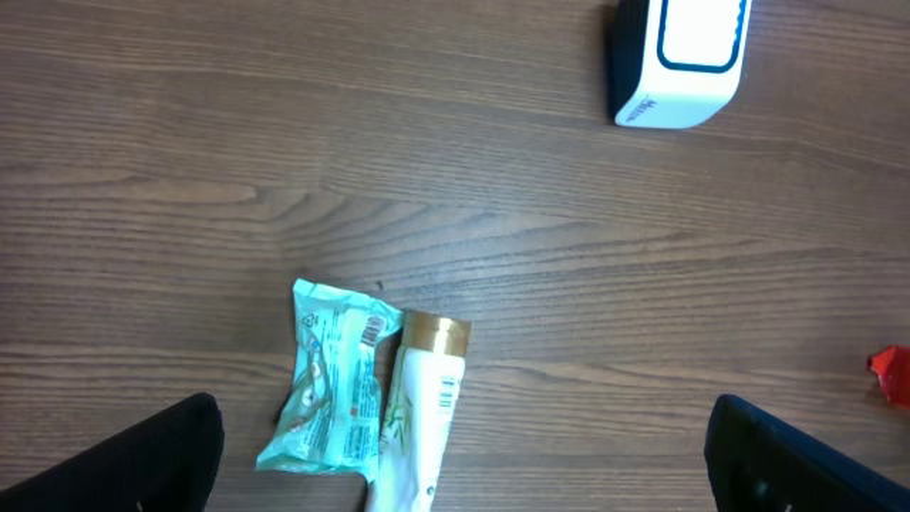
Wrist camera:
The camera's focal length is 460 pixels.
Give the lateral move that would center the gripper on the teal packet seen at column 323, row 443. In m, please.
Estimate: 0.09 m left.
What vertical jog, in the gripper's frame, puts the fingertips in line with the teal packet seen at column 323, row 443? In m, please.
It's 0.17 m down.
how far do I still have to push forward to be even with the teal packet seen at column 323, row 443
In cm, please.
Looks like 15 cm.
